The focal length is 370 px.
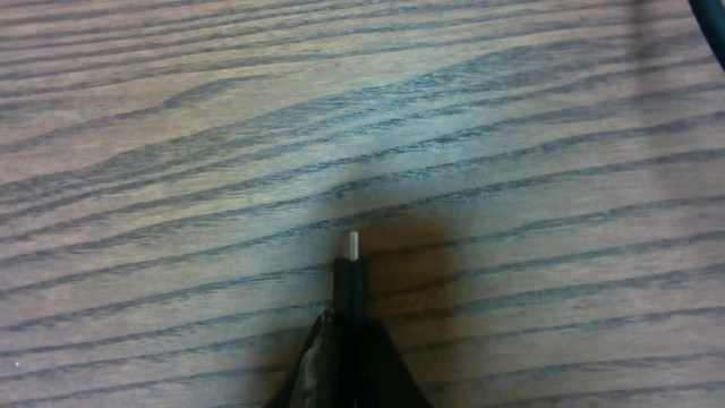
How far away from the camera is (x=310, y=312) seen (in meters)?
0.100

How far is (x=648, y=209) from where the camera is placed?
0.095 m

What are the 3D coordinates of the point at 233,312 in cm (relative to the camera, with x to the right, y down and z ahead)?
(-3.5, 3.1, 10.2)

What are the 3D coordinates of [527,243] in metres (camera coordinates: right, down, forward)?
(0.044, 0.011, 0.097)

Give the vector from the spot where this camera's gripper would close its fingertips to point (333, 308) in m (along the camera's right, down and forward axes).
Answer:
(-0.007, -0.006, 0.005)

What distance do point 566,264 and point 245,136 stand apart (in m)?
0.094

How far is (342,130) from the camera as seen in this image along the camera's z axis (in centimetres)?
10.2

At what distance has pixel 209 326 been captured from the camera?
0.335ft

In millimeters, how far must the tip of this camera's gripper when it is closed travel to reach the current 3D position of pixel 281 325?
22

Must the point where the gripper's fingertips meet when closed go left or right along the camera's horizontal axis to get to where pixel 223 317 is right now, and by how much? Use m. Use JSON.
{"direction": "left", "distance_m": 0.037}

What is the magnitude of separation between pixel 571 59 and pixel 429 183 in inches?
1.99

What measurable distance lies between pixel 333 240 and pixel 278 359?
3.6cm

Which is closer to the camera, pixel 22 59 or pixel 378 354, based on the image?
pixel 378 354

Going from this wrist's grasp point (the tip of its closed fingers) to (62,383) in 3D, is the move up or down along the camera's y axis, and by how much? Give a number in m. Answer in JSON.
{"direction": "down", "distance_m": 0.017}

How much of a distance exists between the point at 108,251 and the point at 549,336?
0.124 m

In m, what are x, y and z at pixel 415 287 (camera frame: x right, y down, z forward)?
(0.015, 0.023, 0.098)

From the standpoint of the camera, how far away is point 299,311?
0.100m

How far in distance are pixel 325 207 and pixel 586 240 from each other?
69 millimetres

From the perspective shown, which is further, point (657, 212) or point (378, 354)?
point (657, 212)

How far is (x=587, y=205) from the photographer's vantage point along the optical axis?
0.096 meters

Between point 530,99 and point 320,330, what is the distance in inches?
3.21

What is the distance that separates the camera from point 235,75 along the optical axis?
4.14 inches

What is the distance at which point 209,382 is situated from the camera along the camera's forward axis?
101 millimetres

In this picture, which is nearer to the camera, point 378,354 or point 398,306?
point 378,354

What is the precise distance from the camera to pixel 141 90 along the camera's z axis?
4.22 inches
